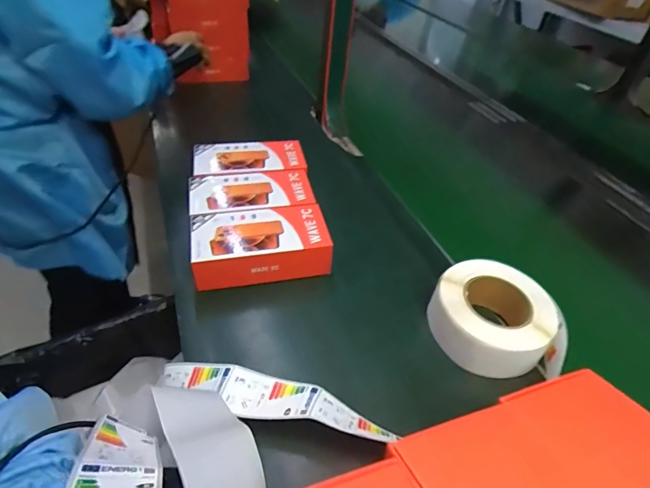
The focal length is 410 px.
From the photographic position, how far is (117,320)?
659 millimetres

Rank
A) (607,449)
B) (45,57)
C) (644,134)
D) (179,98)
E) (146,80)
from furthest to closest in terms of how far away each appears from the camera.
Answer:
(644,134)
(179,98)
(146,80)
(45,57)
(607,449)

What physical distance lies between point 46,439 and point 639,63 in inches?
61.01

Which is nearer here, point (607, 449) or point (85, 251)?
point (607, 449)

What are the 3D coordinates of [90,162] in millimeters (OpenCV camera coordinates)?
(-412, -143, 714)

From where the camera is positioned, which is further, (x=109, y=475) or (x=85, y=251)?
(x=85, y=251)

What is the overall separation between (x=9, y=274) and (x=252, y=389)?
1.409m

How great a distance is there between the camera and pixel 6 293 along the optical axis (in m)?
1.415

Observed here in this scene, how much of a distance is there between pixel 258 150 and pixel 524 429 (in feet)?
1.877

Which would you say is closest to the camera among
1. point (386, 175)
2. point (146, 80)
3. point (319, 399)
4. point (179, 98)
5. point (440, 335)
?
point (319, 399)

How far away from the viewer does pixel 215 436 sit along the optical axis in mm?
295

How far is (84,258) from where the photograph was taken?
2.501 feet

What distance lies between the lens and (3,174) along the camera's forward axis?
0.648 m

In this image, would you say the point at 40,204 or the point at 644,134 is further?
the point at 644,134

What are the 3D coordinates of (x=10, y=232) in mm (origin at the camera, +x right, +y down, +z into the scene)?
(-569, -21, 733)

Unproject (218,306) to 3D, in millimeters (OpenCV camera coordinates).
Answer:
(-144, 85, 552)

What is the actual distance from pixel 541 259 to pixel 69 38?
1617 millimetres

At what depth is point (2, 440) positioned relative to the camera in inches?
10.32

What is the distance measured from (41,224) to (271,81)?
65.2cm

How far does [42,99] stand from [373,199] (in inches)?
22.72

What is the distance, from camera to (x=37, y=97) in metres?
0.609

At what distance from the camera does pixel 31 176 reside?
2.190 feet

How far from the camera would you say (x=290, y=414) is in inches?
15.32
